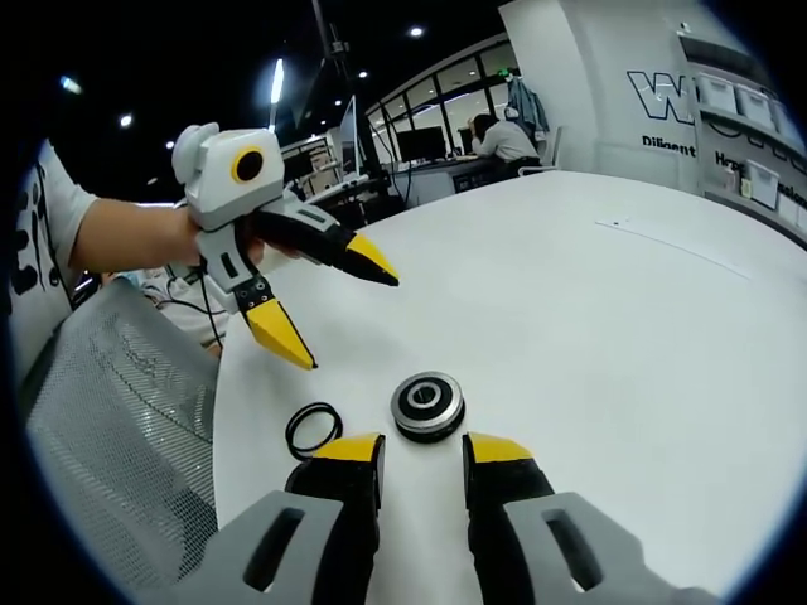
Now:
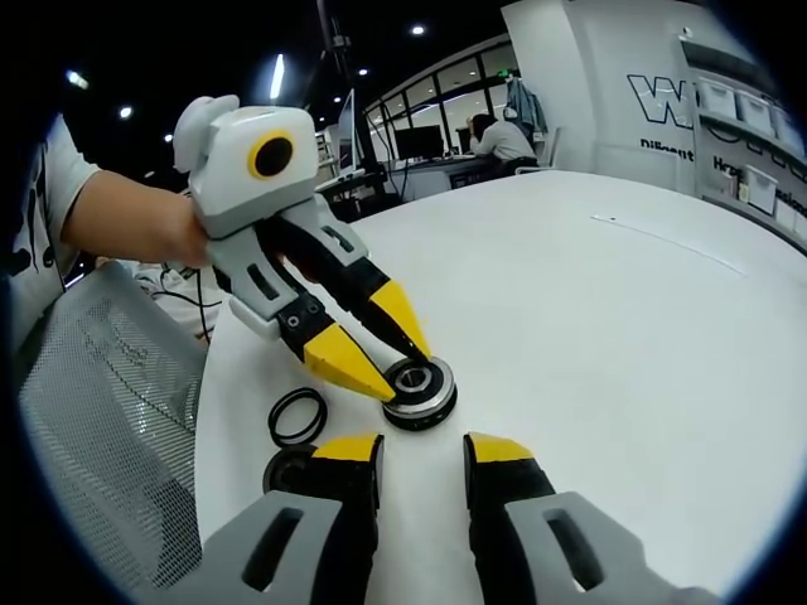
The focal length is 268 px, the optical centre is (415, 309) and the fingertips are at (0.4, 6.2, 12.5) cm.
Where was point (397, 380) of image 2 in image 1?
[409, 395]
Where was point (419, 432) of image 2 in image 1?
[429, 444]
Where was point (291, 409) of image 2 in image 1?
[308, 422]
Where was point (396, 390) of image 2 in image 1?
[408, 405]
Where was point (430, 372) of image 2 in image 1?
[439, 389]
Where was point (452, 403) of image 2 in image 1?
[460, 417]
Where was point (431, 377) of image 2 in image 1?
[441, 394]
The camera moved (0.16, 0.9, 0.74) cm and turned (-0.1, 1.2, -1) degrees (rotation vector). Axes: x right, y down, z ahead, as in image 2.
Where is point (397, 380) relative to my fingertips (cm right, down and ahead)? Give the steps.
Match in image 1: (409, 395)
Lens distortion: too large to triangulate
Depth by eye ≈ 13.8 cm
Right of the camera = (x - centre x) · depth / focal length = (397 - 415) · 13.8 / 268 = -0.9 cm
Down from the camera = (y - centre y) · depth / focal length = (380 - 309) · 13.8 / 268 = 3.7 cm
Offset = (right, down, depth) - fingertips = (-0.9, 3.7, 13.8) - (0.4, 6.2, 12.5) = (-1.3, -2.5, 1.3) cm
Is that point where the fingertips would close? no
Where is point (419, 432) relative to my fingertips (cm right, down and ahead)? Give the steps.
Match in image 1: (429, 444)
Lens distortion: small
With the camera's turn undone = (429, 444) rotated by (0.1, -1.2, 1) degrees = (421, 443)
Disparity in y = 443 - 432 = 11 px
Pixels from centre = 443 - 309 = 134 px
Depth = (focal length · move down - pixels from centre · move ahead) / disparity = (268 · 0.9 - 134 · 0.74) / 11 = (241.2 - 99.16) / 11 = 142.04 / 11 = 12.9 cm
Right of the camera ≈ 0.2 cm
Down from the camera ≈ 6.4 cm
Offset = (right, down, depth) - fingertips = (0.2, 6.4, 12.9) - (0.4, 6.2, 12.5) = (-0.2, 0.2, 0.4) cm
Is that point where the fingertips would close? yes
